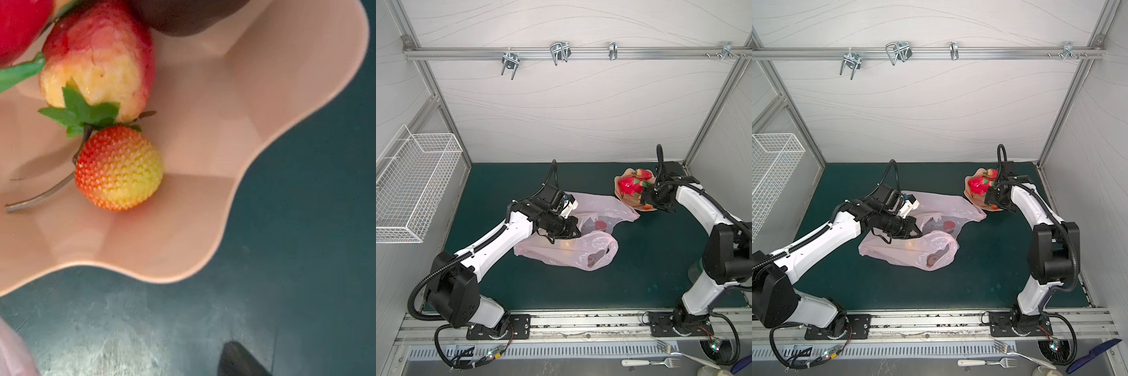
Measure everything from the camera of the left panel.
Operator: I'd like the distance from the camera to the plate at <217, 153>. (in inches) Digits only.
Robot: 6.4
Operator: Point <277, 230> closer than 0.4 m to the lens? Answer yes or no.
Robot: Yes.
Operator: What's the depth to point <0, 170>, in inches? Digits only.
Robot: 6.8
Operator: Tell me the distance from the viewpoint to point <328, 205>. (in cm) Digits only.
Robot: 22.2
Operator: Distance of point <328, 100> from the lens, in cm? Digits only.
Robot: 14.3
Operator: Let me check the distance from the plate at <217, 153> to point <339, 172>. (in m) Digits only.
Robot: 0.089
